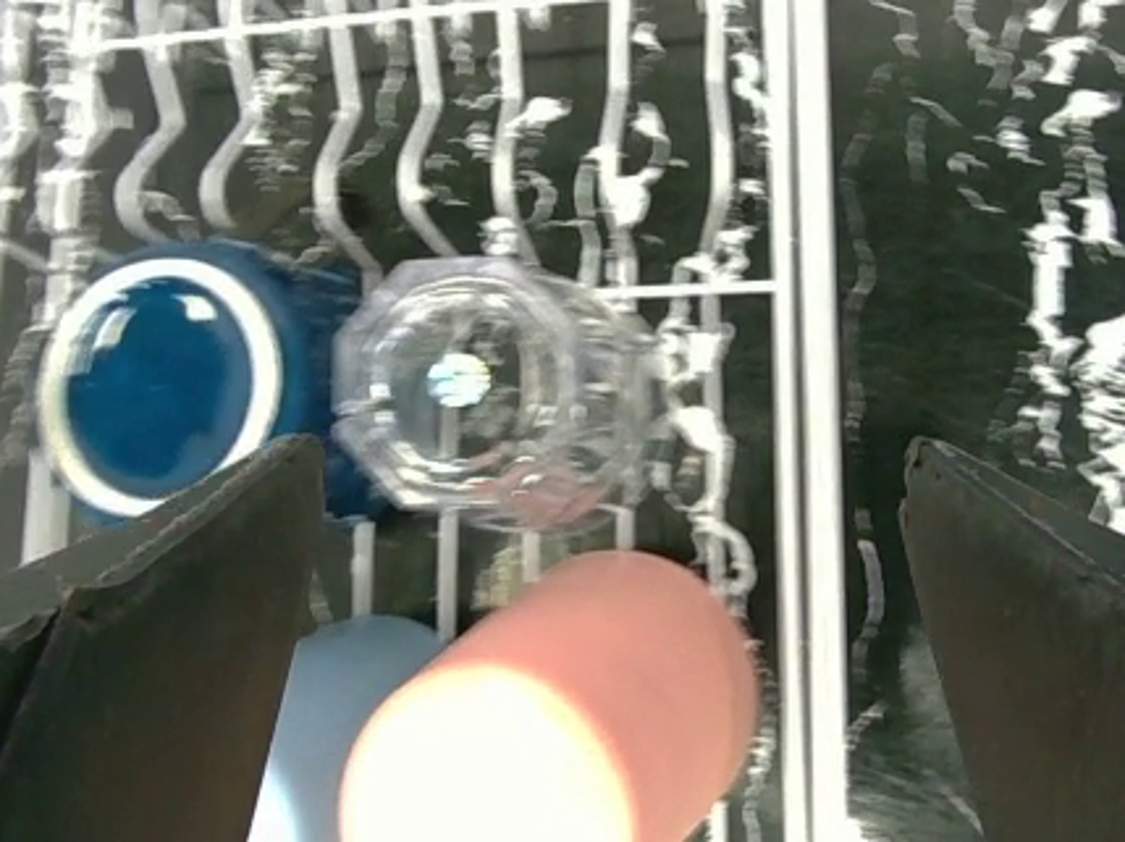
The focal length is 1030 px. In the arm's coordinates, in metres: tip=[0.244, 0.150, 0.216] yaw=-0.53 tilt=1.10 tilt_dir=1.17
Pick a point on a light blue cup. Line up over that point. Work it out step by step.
Light blue cup: pixel (352, 664)
Going straight down, the gripper lands at: (767, 518)
Error right in the image: about -0.113 m
Error up in the image: about -0.043 m
Image right, in the arm's axes = (cos(yaw), sin(yaw)) = (cos(-0.53), sin(-0.53)) = (0.863, -0.506)
Image up, in the arm's axes = (-sin(yaw), cos(yaw)) = (0.506, 0.863)
Move = error right * image right + error up * image up = -0.113 * (0.863, -0.506) + (-0.043) * (0.506, 0.863) = (-0.119, 0.020) m
New position = tip + move = (0.244, 0.150) + (-0.119, 0.020) = (0.125, 0.170) m
Length of the move = sqrt((-0.119)^2 + 0.020^2) = 0.121 m
Lined up before the move (within 0.02 m)? 0.121 >= 0.02, so no
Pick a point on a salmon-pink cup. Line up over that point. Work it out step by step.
Salmon-pink cup: pixel (544, 767)
Going straight down, the gripper lands at: (767, 518)
Error right in the image: about -0.027 m
Error up in the image: about -0.052 m
Image right, in the arm's axes = (cos(yaw), sin(yaw)) = (cos(-0.53), sin(-0.53)) = (0.863, -0.506)
Image up, in the arm's axes = (-sin(yaw), cos(yaw)) = (0.506, 0.863)
Move = error right * image right + error up * image up = -0.027 * (0.863, -0.506) + (-0.052) * (0.506, 0.863) = (-0.050, -0.031) m
New position = tip + move = (0.244, 0.150) + (-0.050, -0.031) = (0.194, 0.119) m
Length of the move = sqrt((-0.050)^2 + (-0.031)^2) = 0.059 m
Lined up before the move (within 0.02 m)? 0.059 >= 0.02, so no
